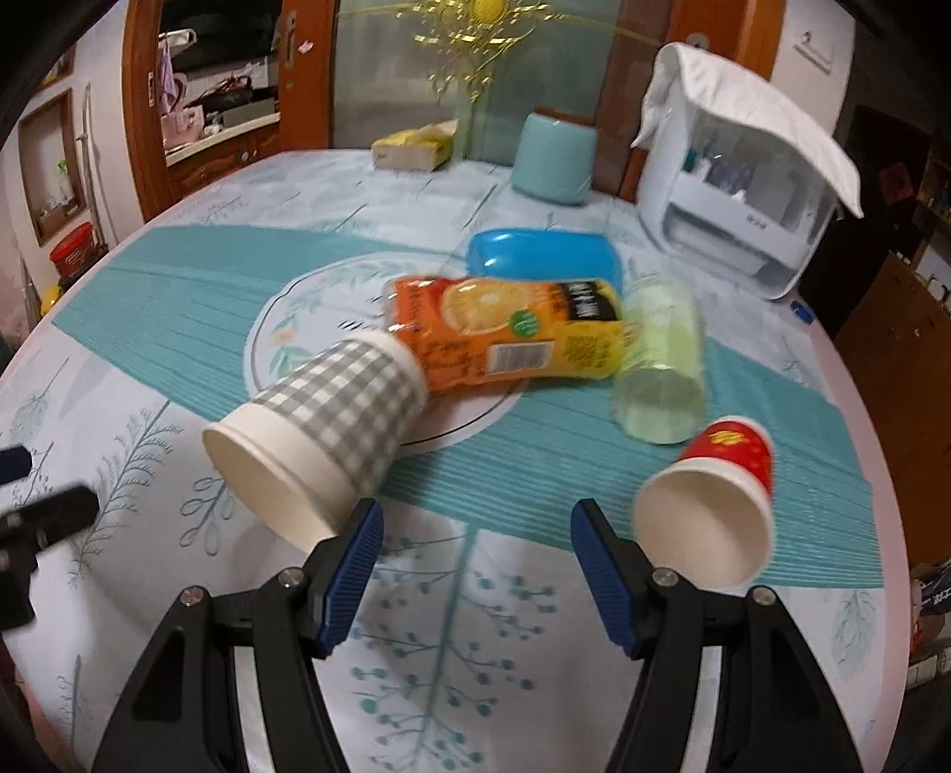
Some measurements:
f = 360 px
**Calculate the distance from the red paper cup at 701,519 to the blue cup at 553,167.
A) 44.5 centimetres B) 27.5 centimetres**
A

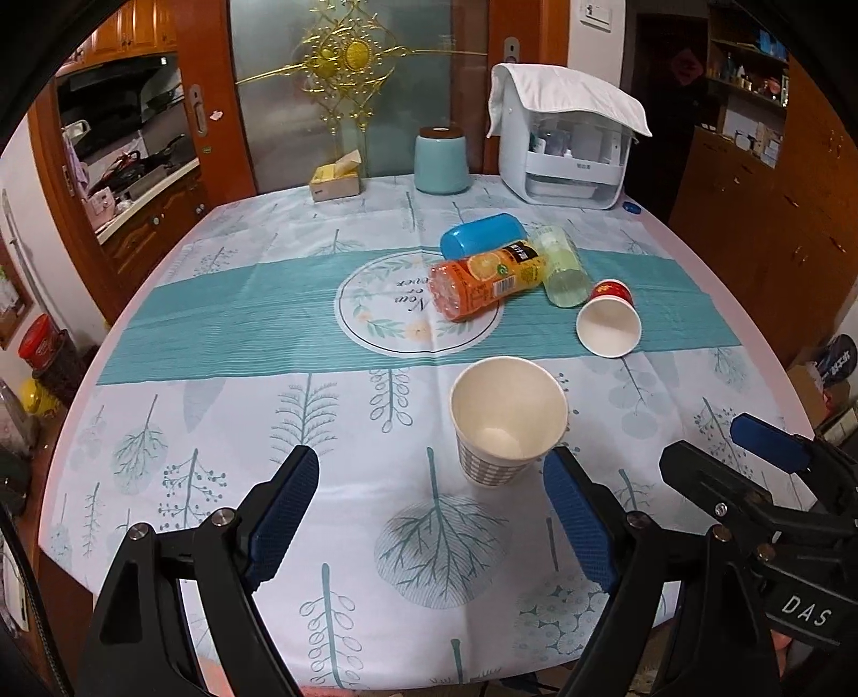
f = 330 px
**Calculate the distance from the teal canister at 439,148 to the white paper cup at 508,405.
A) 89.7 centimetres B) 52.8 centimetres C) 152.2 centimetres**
B

